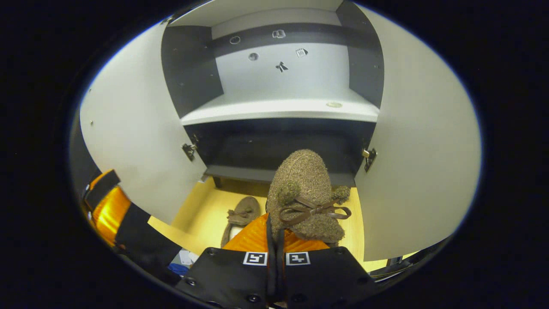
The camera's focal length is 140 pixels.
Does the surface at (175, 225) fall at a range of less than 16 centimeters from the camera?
no
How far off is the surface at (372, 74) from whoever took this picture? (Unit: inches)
7.3 inches
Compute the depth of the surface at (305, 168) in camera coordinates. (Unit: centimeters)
13.8 centimeters
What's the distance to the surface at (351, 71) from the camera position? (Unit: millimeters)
300 millimeters
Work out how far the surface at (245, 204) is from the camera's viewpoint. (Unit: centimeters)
37.1 centimeters
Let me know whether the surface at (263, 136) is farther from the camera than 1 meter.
no
